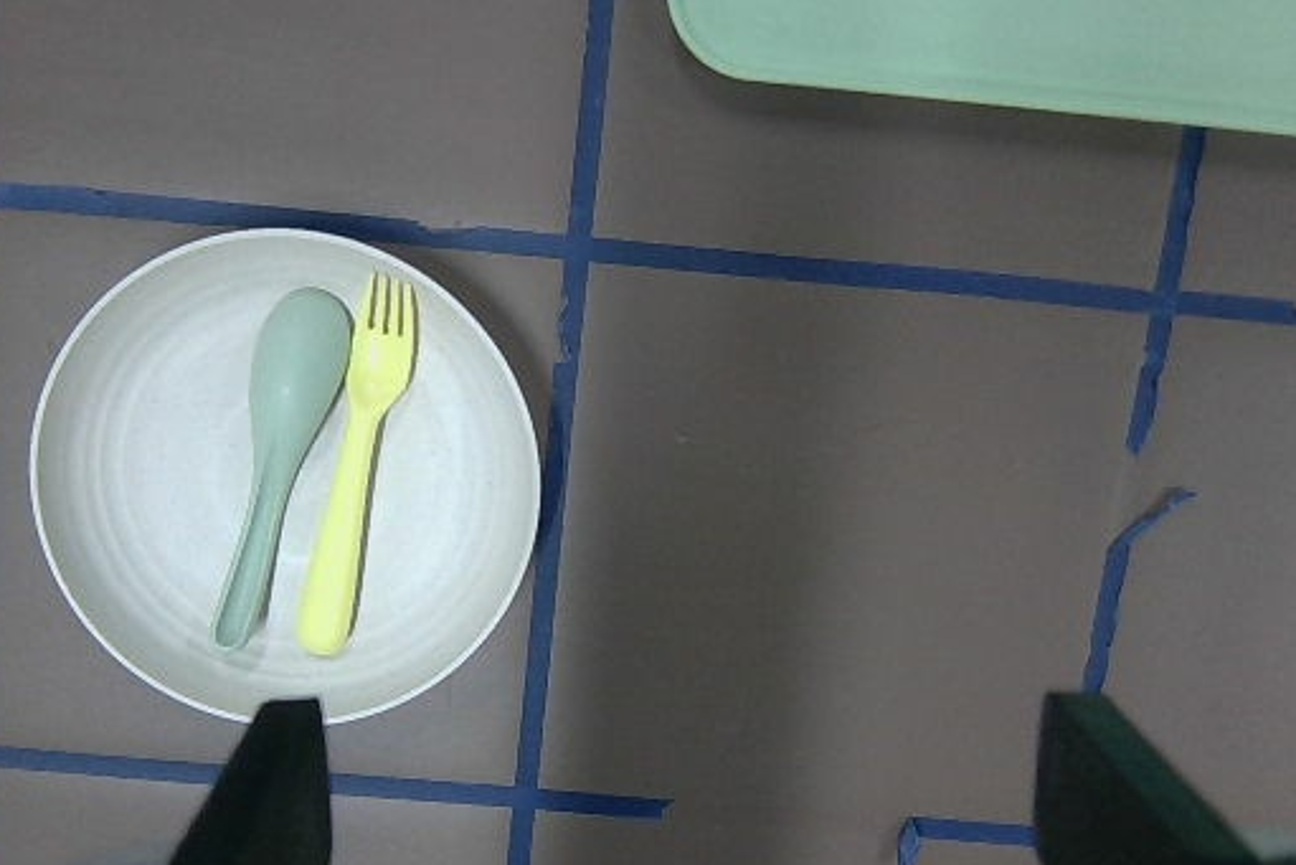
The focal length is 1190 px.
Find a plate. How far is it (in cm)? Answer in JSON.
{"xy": [143, 429], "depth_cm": 48.5}
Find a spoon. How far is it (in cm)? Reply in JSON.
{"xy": [300, 361], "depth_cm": 47.4}
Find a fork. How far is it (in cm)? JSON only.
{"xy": [384, 331], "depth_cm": 46.4}
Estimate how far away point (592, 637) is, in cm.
50.5
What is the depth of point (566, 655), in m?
0.51
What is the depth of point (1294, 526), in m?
0.50
